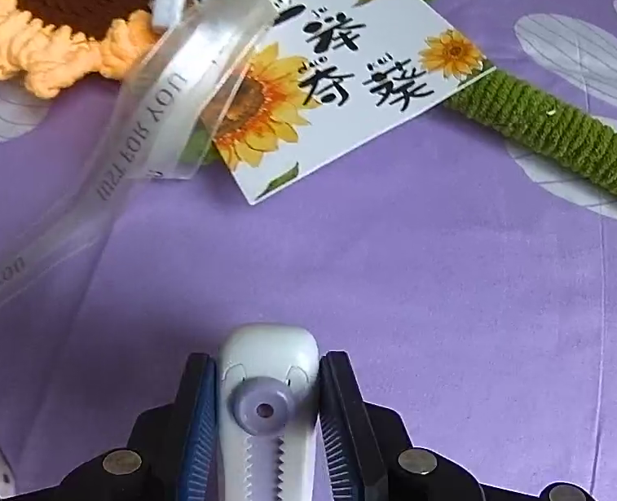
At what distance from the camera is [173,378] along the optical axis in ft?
0.549

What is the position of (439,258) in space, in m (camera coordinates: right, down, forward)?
(0.047, 0.003, 0.176)

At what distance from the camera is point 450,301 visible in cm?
16.8

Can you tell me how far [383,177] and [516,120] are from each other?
0.057m

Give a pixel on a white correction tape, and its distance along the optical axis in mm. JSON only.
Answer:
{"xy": [267, 446], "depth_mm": 116}

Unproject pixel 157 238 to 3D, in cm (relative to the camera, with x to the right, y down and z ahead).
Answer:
(-6.0, -0.5, 19.6)

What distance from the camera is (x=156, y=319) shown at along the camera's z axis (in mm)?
179

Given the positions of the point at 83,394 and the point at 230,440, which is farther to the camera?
the point at 83,394

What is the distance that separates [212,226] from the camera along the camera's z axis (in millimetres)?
195

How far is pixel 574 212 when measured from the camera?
17.5 centimetres

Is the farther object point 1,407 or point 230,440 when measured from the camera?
point 1,407

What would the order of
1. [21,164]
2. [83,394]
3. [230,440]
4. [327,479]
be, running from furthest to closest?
[21,164]
[83,394]
[327,479]
[230,440]

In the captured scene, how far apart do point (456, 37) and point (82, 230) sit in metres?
0.177

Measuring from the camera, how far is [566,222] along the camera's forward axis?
0.174 metres

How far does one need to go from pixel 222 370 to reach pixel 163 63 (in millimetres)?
112

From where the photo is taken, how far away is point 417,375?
0.157 metres

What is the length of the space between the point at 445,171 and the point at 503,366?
3.14 inches

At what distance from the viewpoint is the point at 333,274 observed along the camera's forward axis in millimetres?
179
